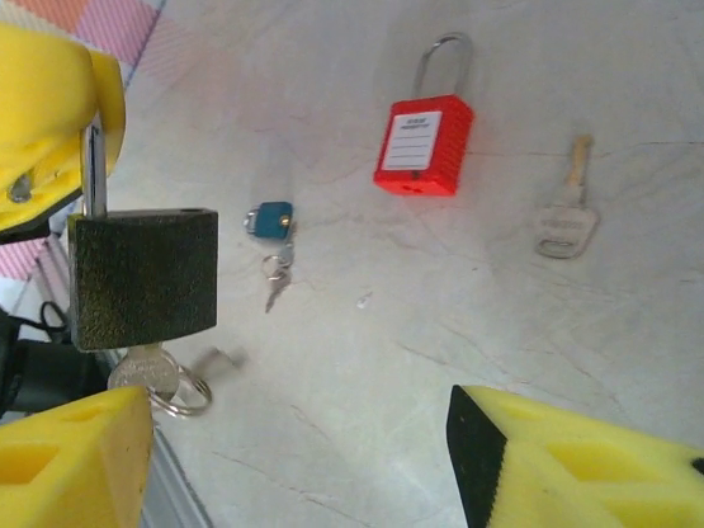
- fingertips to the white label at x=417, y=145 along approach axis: 17 cm
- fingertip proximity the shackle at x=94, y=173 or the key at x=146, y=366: The key
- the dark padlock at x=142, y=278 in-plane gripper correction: Left: 3 cm and up: 2 cm
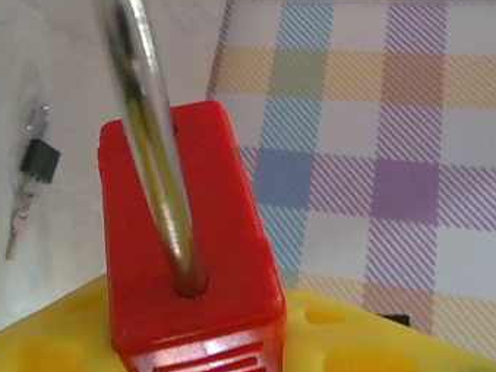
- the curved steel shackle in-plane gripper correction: Left: 1 cm and up: 5 cm
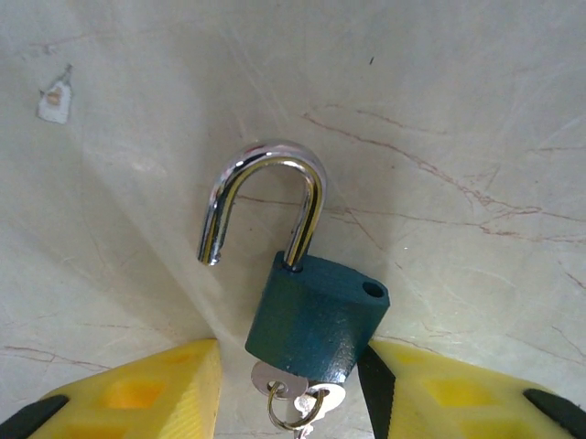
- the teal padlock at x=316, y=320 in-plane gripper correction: Right: 0 cm and up: 2 cm
